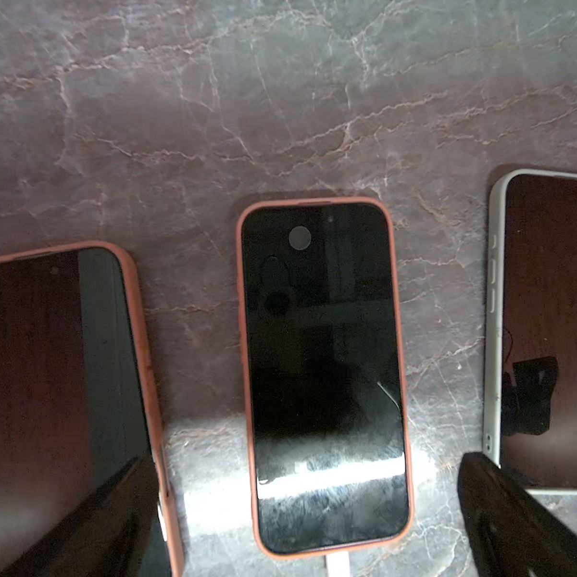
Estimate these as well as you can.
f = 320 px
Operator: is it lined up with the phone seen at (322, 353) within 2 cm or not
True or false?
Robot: True
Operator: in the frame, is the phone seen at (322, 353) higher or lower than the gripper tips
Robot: Higher
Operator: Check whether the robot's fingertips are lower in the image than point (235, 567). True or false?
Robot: False
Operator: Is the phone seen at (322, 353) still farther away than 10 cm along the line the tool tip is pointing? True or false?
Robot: False
